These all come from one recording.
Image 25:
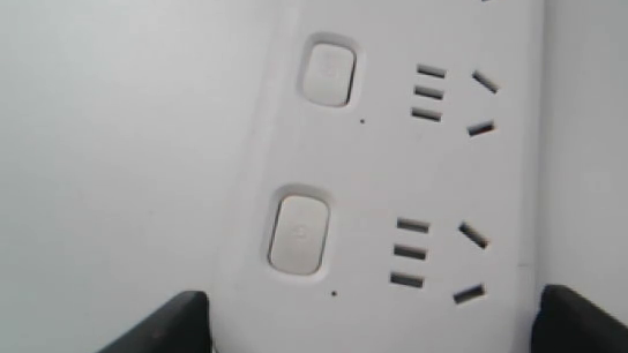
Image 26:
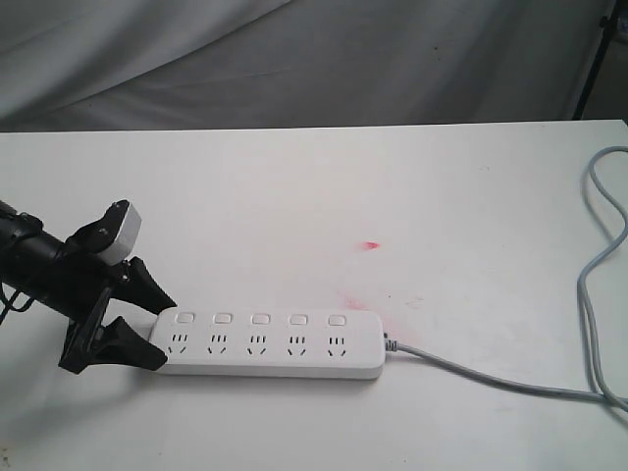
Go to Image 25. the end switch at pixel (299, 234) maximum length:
0.018 m
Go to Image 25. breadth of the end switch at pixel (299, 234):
0.011 m
